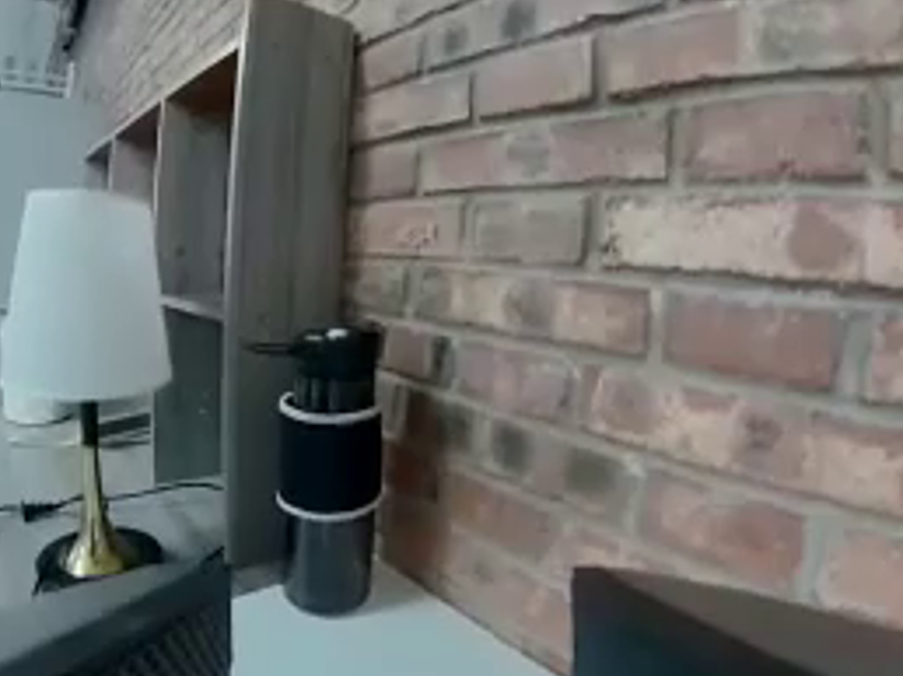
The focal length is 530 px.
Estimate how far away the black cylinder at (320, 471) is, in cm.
44.0
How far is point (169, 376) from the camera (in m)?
0.47
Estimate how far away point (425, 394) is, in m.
0.49
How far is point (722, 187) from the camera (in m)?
0.28
